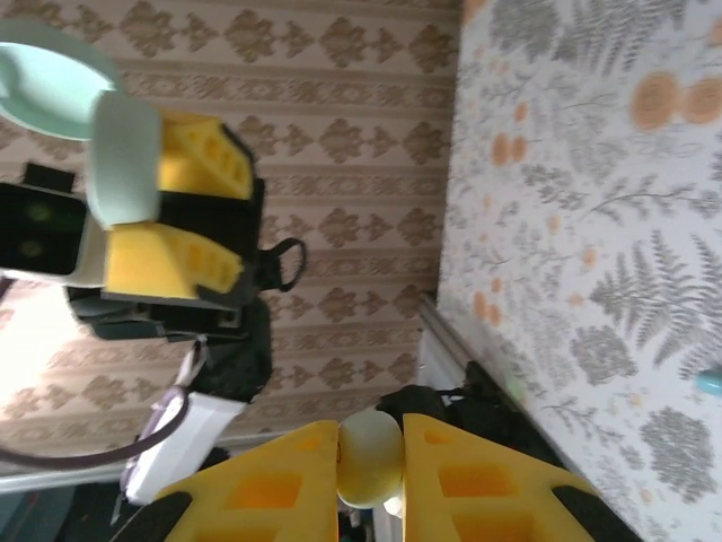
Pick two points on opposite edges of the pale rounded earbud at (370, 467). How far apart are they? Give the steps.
Real size ~ 1.9 cm
Edges: (370, 408), (370, 507)
Apparent size = 507 - 408 = 99 px
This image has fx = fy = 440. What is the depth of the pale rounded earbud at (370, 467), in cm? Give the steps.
Depth = focal length * real size / apparent size = 440 * 1.9 / 99 = 8.4 cm
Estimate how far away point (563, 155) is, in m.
0.412
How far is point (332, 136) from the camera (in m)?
0.695
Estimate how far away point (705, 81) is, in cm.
27.6
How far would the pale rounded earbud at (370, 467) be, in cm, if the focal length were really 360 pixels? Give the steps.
Depth = focal length * real size / apparent size = 360 * 1.9 / 99 = 6.9 cm
